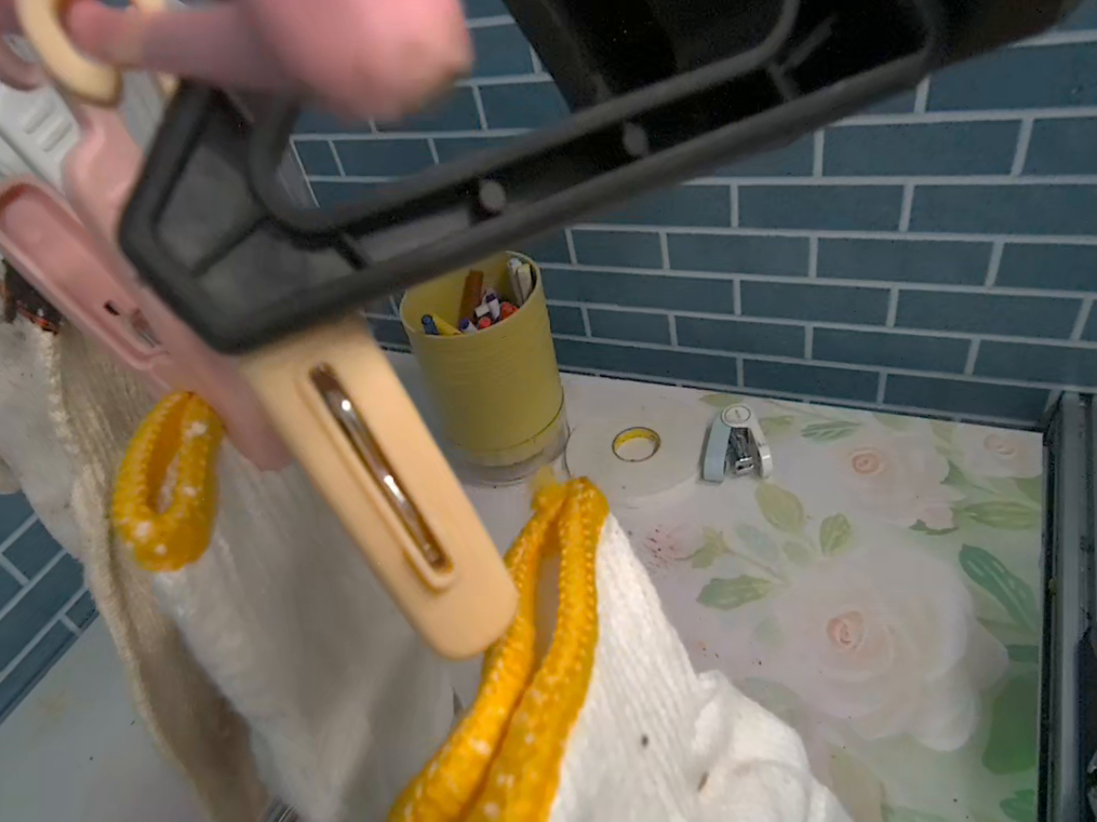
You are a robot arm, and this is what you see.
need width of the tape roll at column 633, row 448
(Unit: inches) about 4.6 inches
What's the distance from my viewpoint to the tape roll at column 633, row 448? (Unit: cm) about 63.1 centimeters
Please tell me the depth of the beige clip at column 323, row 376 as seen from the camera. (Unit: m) about 0.077 meters
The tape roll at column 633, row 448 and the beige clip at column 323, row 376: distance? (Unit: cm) about 56.5 centimeters
